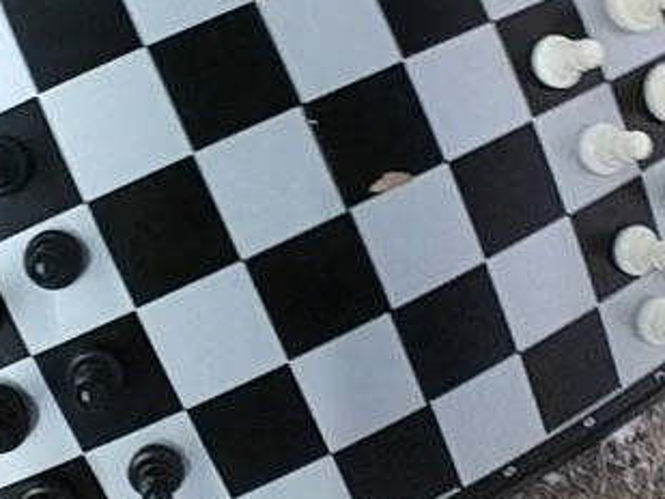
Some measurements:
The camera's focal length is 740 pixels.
camera range to the board at (252,102)	8 inches
estimated 3D distance, the point at (614,145) to the point at (218,237)	5 inches
the point at (218,237) depth value	8 inches
